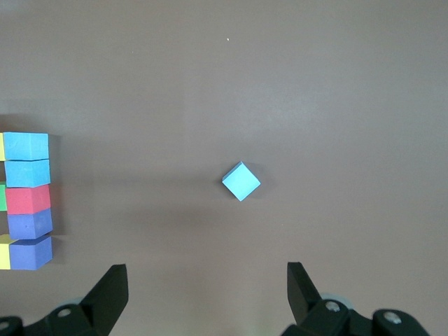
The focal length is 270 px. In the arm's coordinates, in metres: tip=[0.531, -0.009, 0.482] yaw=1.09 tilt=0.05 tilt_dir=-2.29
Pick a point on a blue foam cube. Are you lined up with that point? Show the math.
Blue foam cube: pixel (240, 181)
Going straight down, the gripper lands at: (228, 175)
Error right in the image ~ 0.028 m
Error up in the image ~ -0.014 m
Image right, in the arm's axes = (cos(yaw), sin(yaw)) = (cos(1.09), sin(1.09)) = (0.462, 0.887)
Image up, in the arm's axes = (-sin(yaw), cos(yaw)) = (-0.887, 0.462)
Move = error right * image right + error up * image up = 0.028 * (0.462, 0.887) + (-0.014) * (-0.887, 0.462) = (0.025, 0.018) m
Goal = tip + move = (0.531, -0.009) + (0.025, 0.018) = (0.556, 0.009) m
Length of the move = sqrt(0.025**2 + 0.018**2) = 0.031 m
Lined up (within 0.02 m)? 0.031 >= 0.02, so no
